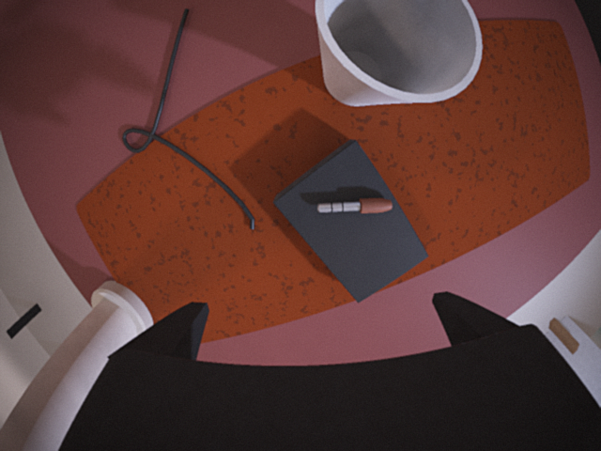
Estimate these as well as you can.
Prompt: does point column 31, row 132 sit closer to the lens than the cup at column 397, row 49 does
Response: No

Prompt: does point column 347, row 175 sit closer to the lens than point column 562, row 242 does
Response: Yes

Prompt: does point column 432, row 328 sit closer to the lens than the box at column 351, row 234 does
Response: No

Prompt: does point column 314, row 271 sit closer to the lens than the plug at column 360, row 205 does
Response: No

